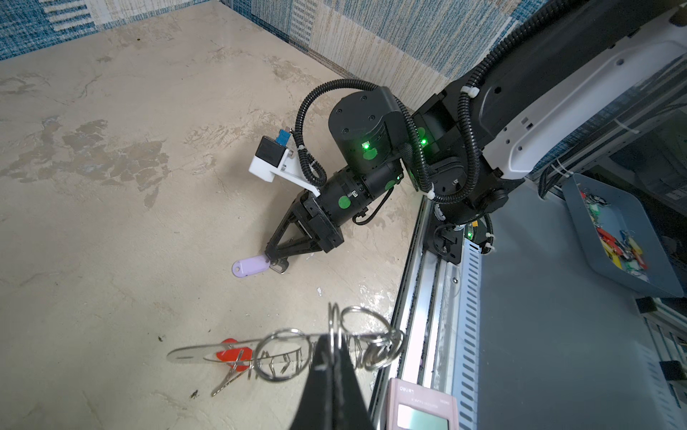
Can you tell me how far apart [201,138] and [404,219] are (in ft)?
1.244

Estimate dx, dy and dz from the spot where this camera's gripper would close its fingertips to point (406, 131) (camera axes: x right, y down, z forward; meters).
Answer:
(0.074, -0.121, 0.143)

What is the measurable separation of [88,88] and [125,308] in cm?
35.6

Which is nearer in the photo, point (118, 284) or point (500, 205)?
point (118, 284)

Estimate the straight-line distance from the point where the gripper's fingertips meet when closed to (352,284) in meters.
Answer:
0.265

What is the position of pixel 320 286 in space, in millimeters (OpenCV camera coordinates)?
(-17, 102, 337)

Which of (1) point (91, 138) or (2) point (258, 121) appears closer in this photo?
(1) point (91, 138)

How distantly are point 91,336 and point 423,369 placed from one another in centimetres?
38.6

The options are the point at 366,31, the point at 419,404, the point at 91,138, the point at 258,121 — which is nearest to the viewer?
the point at 419,404

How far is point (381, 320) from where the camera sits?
12.89 inches

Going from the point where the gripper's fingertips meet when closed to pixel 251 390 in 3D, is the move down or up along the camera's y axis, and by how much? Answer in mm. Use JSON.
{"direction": "down", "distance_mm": 133}

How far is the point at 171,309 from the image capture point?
10.78 inches

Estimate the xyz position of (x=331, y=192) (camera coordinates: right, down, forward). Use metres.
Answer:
(-0.001, -0.017, 0.271)

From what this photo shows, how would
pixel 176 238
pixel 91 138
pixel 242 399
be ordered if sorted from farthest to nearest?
pixel 91 138
pixel 176 238
pixel 242 399

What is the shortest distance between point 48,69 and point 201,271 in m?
0.418

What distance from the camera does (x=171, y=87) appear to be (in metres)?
0.444

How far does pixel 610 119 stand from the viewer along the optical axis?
1.651 ft

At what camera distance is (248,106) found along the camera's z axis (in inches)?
18.81

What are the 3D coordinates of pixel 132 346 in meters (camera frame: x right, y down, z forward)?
(-0.206, 0.134, 0.249)

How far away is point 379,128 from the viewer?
0.221 m

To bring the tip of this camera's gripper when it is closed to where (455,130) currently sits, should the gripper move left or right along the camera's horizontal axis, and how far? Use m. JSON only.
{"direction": "right", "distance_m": 0.133}

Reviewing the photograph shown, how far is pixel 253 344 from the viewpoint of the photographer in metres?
0.273

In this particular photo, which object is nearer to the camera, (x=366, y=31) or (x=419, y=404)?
(x=419, y=404)

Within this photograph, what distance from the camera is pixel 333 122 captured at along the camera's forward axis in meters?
0.233

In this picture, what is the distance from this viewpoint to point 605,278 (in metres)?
0.525

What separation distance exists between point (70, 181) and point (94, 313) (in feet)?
0.566

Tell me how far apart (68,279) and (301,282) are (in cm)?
25.4
